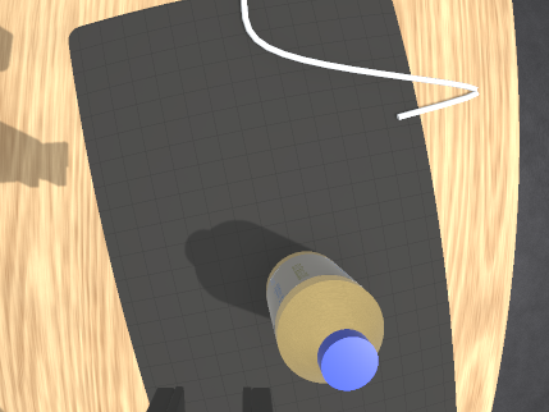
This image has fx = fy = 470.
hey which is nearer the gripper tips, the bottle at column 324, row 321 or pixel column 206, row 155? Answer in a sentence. Of the bottle at column 324, row 321 and pixel column 206, row 155, the one closer to the gripper's fingertips is the bottle at column 324, row 321.
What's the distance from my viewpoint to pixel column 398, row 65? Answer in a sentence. The range from the camera to pixel column 398, row 65 is 14.7in.
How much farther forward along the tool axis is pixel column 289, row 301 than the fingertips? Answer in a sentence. Measured along the approach axis, the fingertips are short of pixel column 289, row 301 by 6.0in.
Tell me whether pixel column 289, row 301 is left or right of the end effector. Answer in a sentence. In this image, pixel column 289, row 301 sits on the gripper's right.
